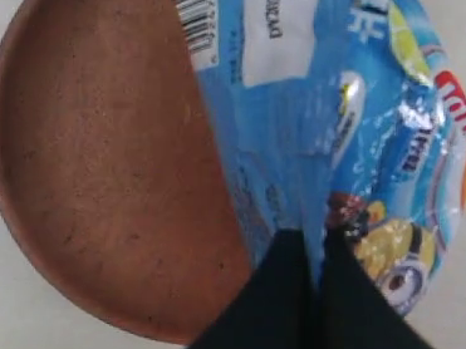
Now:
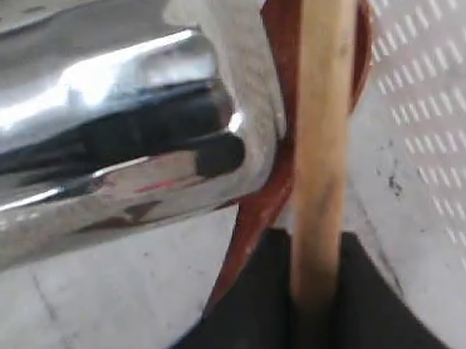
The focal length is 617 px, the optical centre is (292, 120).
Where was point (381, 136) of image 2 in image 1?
out of view
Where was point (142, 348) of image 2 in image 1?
out of view
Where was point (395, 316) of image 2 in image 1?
on the gripper
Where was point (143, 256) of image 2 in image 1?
out of view
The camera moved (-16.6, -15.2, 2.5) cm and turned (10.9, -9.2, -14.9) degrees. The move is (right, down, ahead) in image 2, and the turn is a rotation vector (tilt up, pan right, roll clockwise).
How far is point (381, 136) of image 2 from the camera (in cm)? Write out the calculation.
Same point in image 1: out of view, so can't triangulate
Estimated depth: about 18.4 cm
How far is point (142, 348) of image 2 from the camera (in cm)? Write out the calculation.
Same point in image 1: out of view, so can't triangulate
Estimated depth: about 17.6 cm
